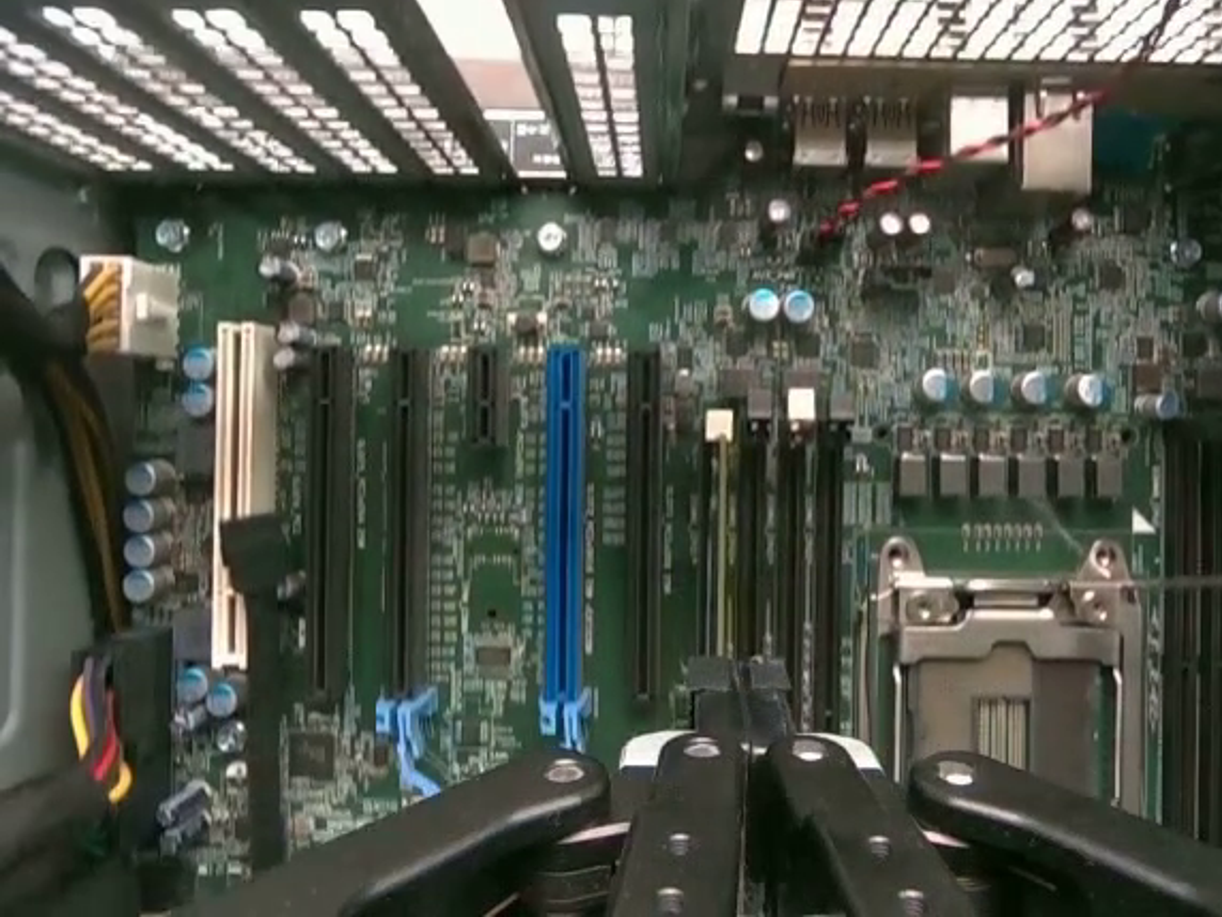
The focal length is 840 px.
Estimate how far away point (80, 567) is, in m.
0.22
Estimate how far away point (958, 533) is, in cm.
22.8
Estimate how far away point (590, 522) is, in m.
0.23
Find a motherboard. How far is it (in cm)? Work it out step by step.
Pixel: (571, 445)
Edge pixels: (132, 540), (1163, 511)
Span in the image = sqrt((1163 - 132)^2 + (540 - 511)^2) = 1031 px
Physical span: about 27.5 cm
Depth = focal length * physical span / span in the image = 840 * 27.5 / 1031 = 22.4 cm
